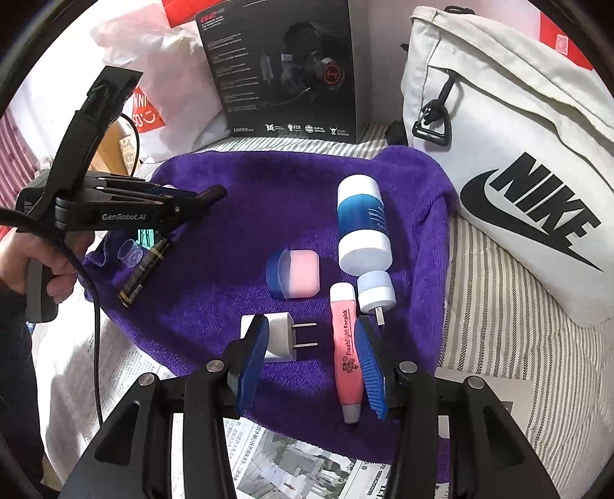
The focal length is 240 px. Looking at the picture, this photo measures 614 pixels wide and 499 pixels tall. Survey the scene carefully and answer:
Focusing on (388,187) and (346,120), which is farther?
(346,120)

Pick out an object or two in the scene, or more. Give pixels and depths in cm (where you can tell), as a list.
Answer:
- white USB wall charger [282,338]: 12.3 cm
- small clear cup [130,251]
- striped sheet [498,307]: 14.0 cm
- purple towel [307,200]: 21.6 cm
- cream NIKE bag [517,172]

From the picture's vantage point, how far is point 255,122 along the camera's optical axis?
30.4 cm

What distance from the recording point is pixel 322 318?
0.152 metres

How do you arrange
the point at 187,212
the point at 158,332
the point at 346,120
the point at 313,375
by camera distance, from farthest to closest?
the point at 346,120 > the point at 187,212 > the point at 158,332 > the point at 313,375

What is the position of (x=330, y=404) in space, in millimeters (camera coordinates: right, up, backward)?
(11, -84, -121)

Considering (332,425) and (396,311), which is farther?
(396,311)

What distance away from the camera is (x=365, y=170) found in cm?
19.3

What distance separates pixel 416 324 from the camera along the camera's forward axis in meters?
0.122

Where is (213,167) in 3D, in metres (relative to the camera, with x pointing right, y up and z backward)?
(-0.117, 0.111, -0.247)

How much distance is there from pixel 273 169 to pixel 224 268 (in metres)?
0.111

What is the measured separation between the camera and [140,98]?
21.2 centimetres

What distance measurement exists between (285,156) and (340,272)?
0.419ft

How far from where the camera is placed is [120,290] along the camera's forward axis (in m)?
0.188

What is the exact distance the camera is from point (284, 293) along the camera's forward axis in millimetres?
152

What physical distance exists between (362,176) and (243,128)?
25.0cm

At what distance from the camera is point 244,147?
317mm

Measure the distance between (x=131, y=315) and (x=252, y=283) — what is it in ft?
0.416
